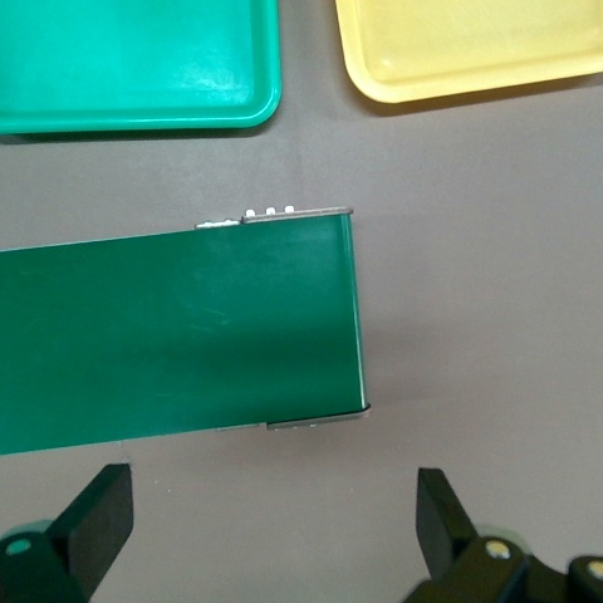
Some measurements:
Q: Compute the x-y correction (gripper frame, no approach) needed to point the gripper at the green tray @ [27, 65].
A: left 21.4 centimeters / up 22.3 centimeters
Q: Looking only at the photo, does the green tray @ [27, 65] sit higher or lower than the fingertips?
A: higher
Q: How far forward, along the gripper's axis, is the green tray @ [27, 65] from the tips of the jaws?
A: 25.1 centimeters
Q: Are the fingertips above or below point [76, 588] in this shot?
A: above
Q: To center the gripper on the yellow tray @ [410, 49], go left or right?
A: right
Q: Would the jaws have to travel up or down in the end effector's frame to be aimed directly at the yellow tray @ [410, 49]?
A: up
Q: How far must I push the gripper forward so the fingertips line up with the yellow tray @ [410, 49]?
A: 26.8 centimeters
